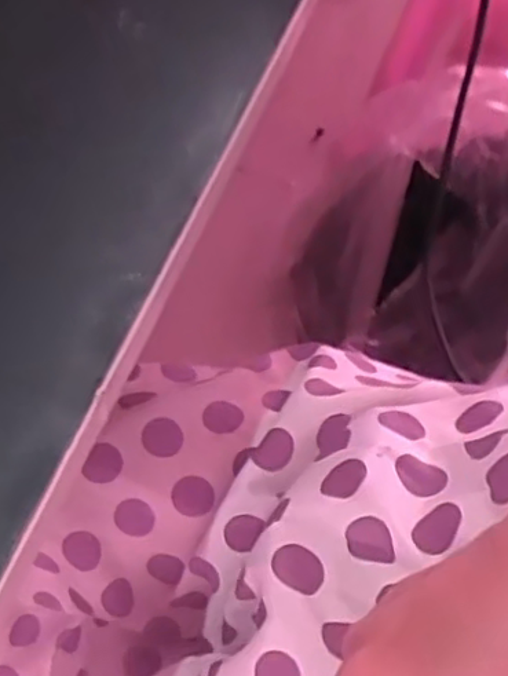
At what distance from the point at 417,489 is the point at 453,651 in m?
0.13

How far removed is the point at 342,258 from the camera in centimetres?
97.7

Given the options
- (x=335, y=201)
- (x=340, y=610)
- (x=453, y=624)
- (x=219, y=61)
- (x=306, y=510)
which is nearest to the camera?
(x=453, y=624)

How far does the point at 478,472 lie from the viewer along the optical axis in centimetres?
29.9

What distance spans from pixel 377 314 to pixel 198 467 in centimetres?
59.0

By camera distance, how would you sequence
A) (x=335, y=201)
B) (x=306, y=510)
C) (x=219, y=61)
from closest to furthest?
(x=306, y=510), (x=219, y=61), (x=335, y=201)

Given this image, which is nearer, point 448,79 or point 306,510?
point 306,510

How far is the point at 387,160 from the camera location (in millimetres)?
976

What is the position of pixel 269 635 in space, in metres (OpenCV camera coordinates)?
(0.006, 0.108, 0.278)

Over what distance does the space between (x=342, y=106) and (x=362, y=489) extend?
99.7 centimetres

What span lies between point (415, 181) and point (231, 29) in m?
0.51

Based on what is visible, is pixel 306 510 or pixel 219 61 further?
pixel 219 61

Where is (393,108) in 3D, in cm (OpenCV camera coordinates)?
(15.2, -25.2, 97.0)

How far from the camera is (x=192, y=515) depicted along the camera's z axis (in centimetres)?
38.5

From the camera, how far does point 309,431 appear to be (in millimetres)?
376

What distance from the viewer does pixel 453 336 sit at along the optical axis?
948mm

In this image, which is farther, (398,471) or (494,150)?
(494,150)

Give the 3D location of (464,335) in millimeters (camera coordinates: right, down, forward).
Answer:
(235, 2, 948)

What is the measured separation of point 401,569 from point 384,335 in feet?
2.18

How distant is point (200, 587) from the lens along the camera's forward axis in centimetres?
38.2

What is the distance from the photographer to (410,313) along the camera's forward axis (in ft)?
3.14

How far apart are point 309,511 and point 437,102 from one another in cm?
76.6

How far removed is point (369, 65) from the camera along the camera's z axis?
119.4cm
